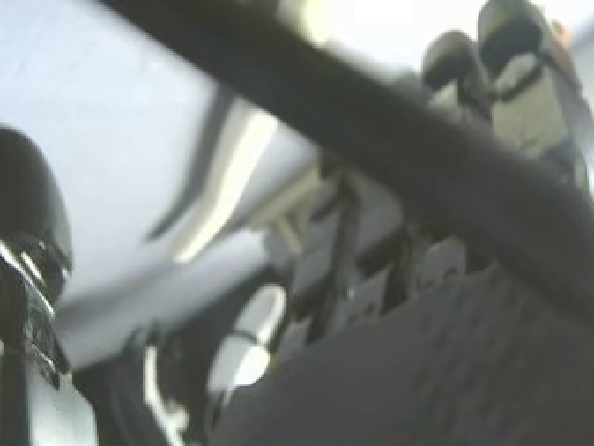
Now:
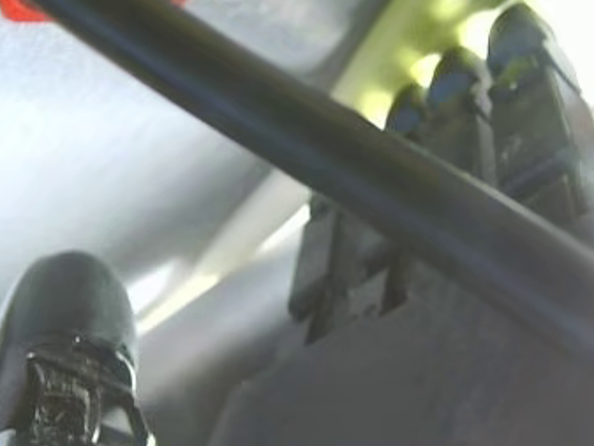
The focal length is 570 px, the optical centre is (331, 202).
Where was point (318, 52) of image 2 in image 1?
out of view
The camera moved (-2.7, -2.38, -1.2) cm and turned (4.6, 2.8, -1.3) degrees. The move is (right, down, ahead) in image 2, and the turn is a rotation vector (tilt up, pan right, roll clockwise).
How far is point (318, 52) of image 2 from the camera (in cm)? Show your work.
Match in image 1: out of view, so can't triangulate
Estimated depth ≈ 18.0 cm
